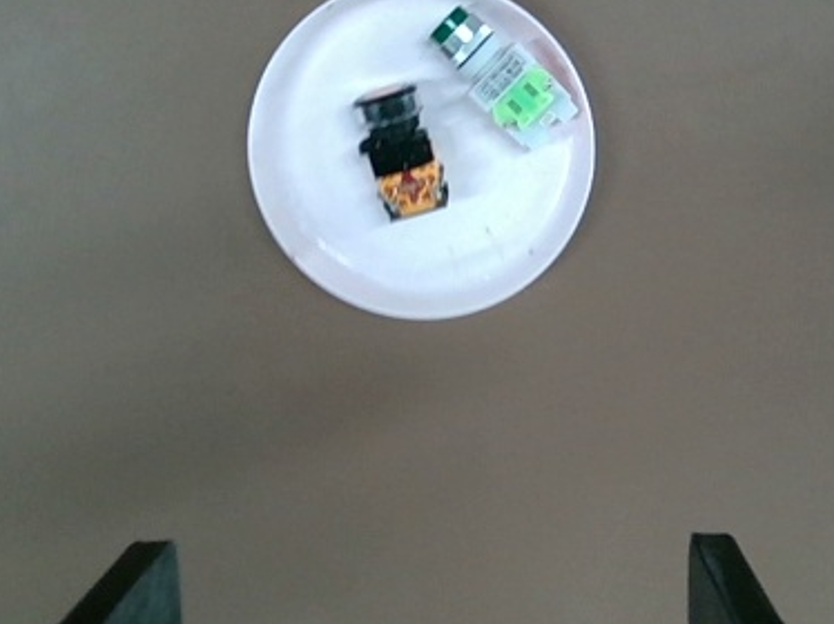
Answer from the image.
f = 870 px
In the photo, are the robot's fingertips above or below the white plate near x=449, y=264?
Below.
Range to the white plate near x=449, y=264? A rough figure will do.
49 cm.
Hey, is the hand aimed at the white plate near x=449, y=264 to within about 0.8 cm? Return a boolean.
False
